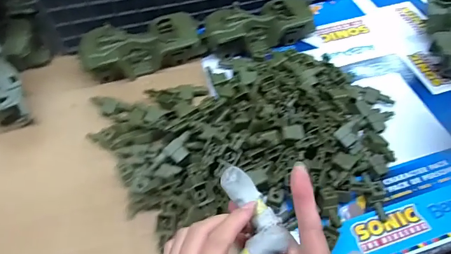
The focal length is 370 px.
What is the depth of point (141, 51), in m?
0.536
